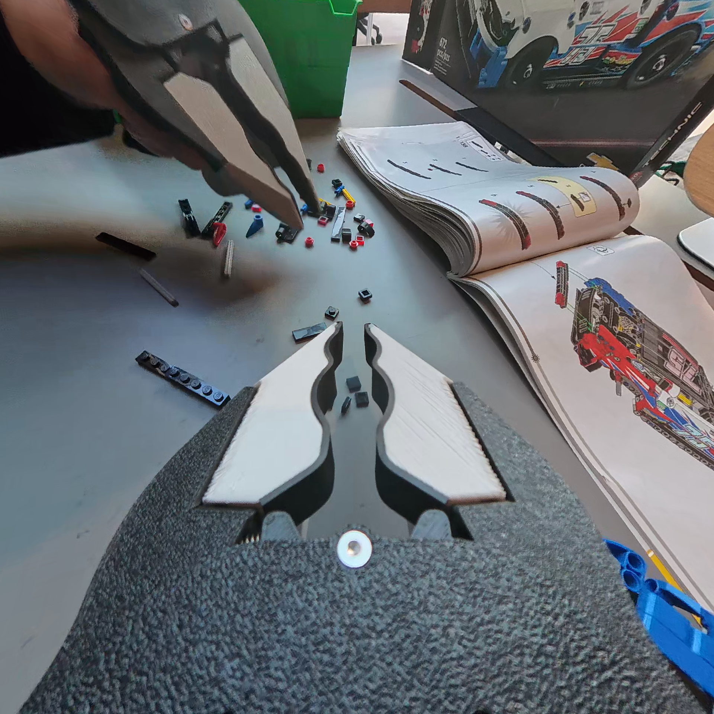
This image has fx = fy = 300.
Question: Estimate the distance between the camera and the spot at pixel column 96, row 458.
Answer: 15.6 cm

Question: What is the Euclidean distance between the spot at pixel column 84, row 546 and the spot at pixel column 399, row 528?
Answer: 14.8 cm

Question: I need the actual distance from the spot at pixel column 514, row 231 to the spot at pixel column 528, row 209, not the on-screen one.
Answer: 2.5 cm

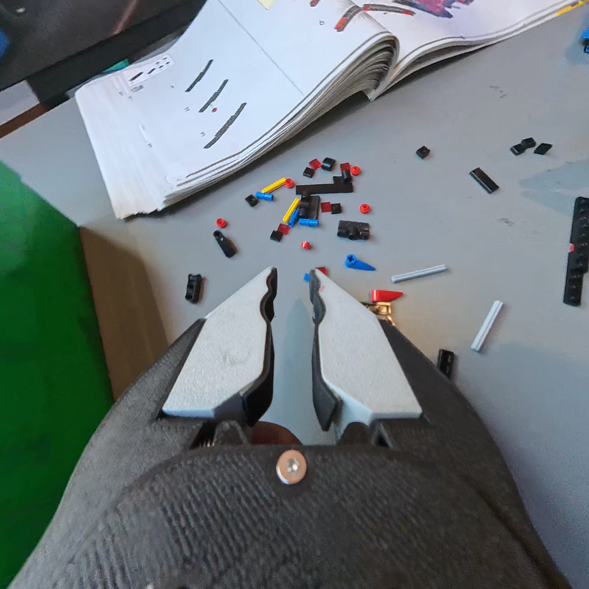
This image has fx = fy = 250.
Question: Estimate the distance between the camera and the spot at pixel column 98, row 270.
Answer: 20.6 cm

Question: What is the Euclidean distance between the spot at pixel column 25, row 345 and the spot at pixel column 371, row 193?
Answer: 24.5 cm

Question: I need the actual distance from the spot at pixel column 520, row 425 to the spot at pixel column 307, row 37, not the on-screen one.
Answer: 32.3 cm

